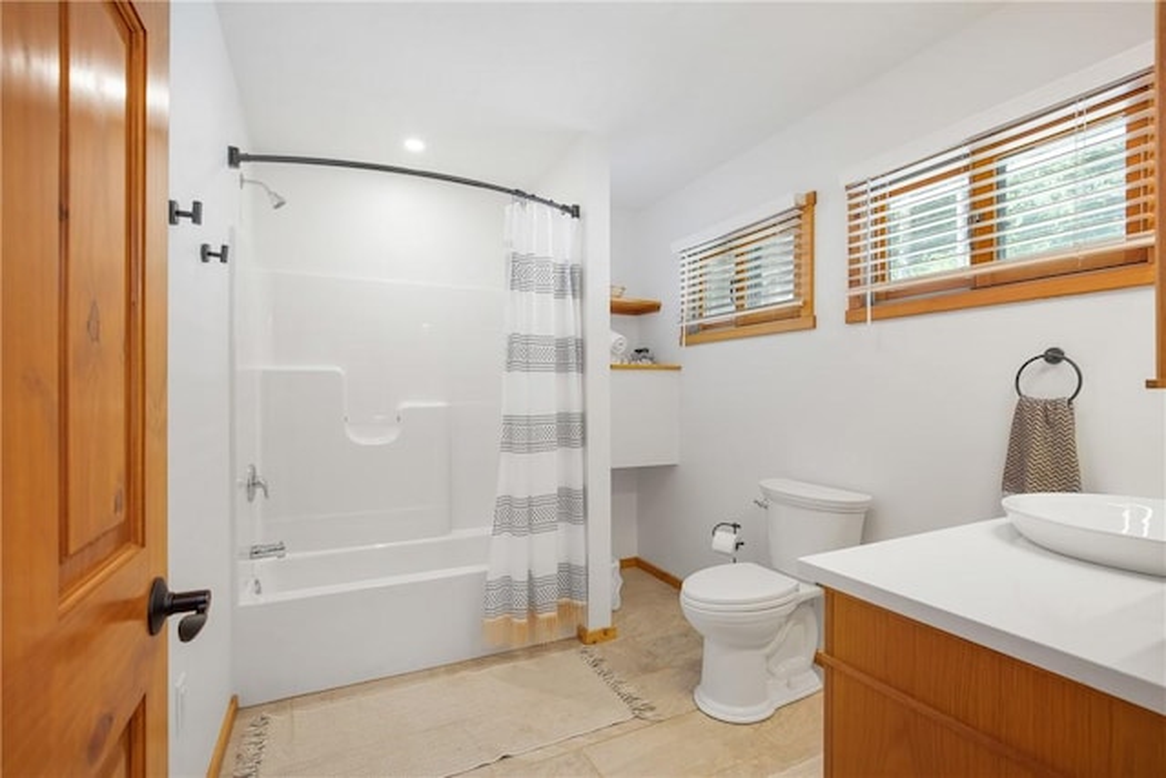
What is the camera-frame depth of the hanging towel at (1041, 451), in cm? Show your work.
Edge pixels: (1038, 398), (1038, 493)
True size across the line of sight ≈ 27.8 cm
Size in the image = 493 - 398 = 95 px
Focal length ≈ 520 px
Distance = focal length * true size / size in the image = 520 * 27.8 / 95 = 152.2 cm
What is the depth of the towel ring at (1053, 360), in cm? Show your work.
Edge pixels: (1014, 375), (1083, 375)
True size across the line of sight ≈ 20.9 cm
Size in the image = 1083 - 1014 = 69 px
Distance = focal length * true size / size in the image = 520 * 20.9 / 69 = 157.5 cm
